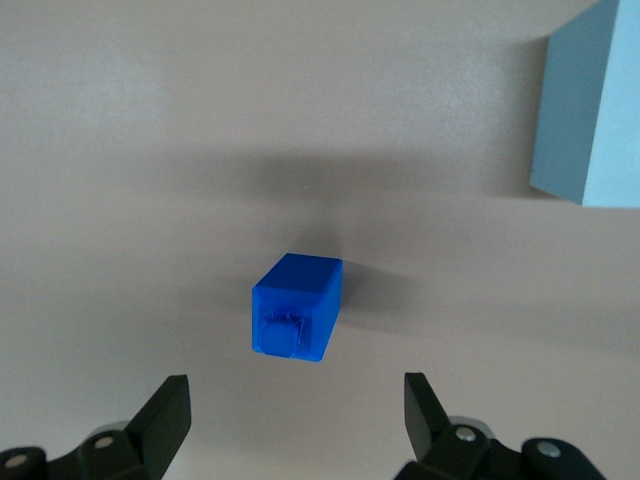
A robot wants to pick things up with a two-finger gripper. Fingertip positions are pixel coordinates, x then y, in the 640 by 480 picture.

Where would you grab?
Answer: [[245, 306], [344, 320]]

